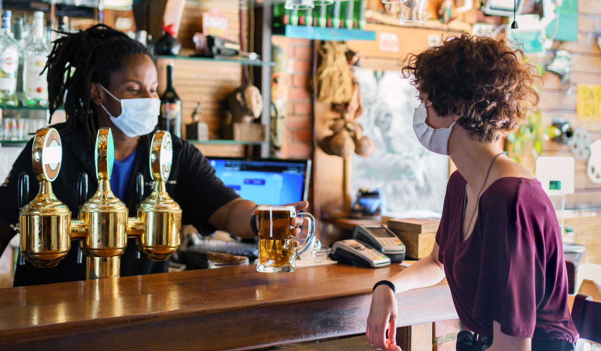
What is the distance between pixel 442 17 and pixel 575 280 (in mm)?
1888

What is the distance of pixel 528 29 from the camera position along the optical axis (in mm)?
4637

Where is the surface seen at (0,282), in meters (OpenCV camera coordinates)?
(-1.26, 0.45, 2.78)

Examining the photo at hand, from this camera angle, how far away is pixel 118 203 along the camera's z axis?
1467 millimetres

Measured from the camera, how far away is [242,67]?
3.52 m

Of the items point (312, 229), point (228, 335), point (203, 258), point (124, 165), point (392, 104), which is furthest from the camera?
point (392, 104)

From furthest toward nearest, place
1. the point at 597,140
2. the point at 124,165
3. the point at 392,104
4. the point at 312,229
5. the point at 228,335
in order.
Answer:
1. the point at 597,140
2. the point at 392,104
3. the point at 124,165
4. the point at 312,229
5. the point at 228,335

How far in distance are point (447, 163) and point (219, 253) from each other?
2.61 metres

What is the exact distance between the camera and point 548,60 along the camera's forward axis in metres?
4.86

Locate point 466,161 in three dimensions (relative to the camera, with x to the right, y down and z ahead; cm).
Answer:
(37, -3, 148)

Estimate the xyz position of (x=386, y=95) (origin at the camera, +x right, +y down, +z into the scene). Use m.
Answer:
(0.54, -0.50, 4.15)

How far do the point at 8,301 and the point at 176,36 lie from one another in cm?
209

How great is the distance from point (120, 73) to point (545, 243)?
1.41 metres

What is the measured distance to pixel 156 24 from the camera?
3.14 meters

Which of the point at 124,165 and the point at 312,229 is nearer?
the point at 312,229

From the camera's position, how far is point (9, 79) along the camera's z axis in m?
2.73

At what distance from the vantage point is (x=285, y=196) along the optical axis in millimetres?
3090

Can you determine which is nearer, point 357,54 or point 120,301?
point 120,301

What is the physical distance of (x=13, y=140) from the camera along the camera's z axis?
2788mm

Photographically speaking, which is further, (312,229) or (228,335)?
(312,229)

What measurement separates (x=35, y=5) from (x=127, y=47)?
40.7 inches

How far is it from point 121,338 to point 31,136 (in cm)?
189

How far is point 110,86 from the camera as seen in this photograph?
2.12 meters
